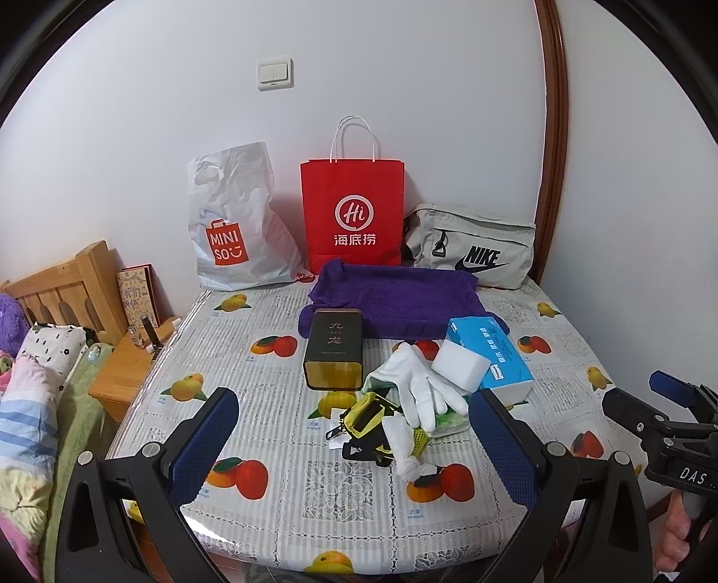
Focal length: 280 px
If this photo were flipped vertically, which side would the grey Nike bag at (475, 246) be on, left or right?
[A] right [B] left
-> A
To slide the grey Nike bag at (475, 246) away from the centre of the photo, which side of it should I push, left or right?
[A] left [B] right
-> A
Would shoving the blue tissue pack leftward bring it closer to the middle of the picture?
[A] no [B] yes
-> B
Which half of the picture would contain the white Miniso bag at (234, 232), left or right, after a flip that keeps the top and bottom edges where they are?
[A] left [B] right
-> B
